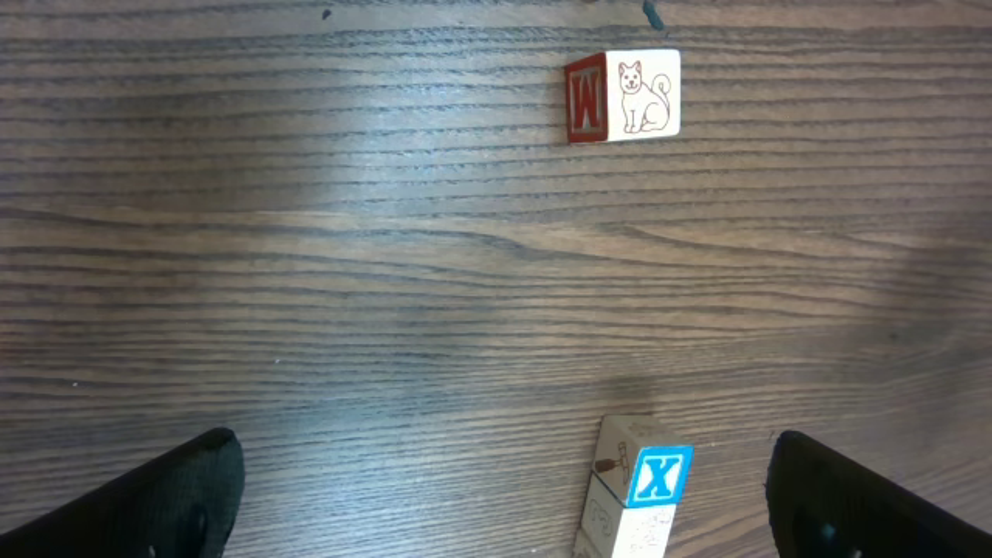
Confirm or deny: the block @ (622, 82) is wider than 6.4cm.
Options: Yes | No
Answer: No
